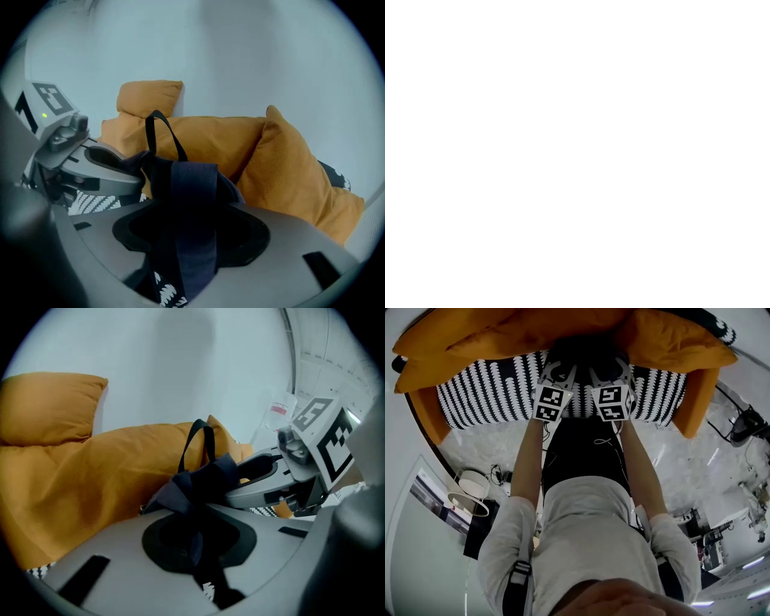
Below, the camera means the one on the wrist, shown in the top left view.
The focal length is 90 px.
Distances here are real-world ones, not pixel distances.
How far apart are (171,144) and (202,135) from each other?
0.07 metres

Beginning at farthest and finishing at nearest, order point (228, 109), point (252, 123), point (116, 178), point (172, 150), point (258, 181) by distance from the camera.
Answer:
1. point (228, 109)
2. point (172, 150)
3. point (252, 123)
4. point (258, 181)
5. point (116, 178)

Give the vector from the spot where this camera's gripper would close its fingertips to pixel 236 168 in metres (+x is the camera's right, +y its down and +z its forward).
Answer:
(0.089, -0.026, 0.048)

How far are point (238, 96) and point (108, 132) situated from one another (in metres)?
0.71

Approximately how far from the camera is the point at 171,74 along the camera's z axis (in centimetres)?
27.3

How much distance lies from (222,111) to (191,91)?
0.417 feet

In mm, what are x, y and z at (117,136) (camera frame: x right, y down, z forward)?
(-295, -69, 296)

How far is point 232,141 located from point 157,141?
0.532 feet

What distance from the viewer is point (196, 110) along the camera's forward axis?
310 millimetres

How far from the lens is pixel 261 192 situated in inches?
3.86

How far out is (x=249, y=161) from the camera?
137 millimetres

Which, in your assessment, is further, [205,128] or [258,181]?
[205,128]

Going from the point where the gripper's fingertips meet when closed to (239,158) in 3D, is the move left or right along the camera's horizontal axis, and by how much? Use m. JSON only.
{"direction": "right", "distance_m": 0.091}

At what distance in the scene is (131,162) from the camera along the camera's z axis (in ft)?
0.36

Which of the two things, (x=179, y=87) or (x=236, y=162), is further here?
(x=179, y=87)

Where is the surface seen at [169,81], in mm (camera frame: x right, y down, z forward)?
(-79, -257, 266)

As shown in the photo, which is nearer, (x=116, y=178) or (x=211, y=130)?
(x=116, y=178)

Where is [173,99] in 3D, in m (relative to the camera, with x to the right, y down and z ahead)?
(-0.065, -0.189, 0.282)

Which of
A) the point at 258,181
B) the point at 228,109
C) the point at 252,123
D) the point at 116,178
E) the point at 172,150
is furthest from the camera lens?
the point at 228,109

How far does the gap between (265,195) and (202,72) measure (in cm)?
33.8

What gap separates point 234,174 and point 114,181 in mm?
183

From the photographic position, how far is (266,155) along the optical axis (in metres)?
0.11

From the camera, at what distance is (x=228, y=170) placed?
0.16 m

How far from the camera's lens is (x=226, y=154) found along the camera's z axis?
0.15 metres

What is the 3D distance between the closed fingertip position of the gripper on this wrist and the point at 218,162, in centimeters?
8.6

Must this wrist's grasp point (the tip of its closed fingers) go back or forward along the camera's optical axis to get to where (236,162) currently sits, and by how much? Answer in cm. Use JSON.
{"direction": "forward", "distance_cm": 4.5}

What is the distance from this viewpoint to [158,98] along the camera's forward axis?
26.7cm
